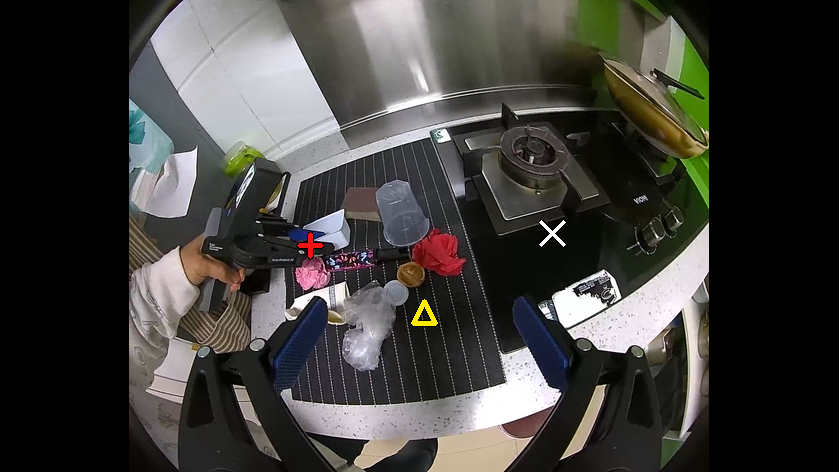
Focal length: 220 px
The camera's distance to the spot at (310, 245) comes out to 262 mm.
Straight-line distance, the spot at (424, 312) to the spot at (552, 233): 203 mm.
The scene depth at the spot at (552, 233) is 269 mm.
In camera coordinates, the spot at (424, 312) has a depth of 265 mm.
